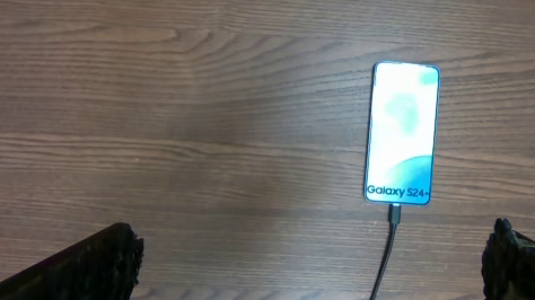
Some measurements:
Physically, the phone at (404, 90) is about 16 cm in length.
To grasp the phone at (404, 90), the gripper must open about 7 cm.
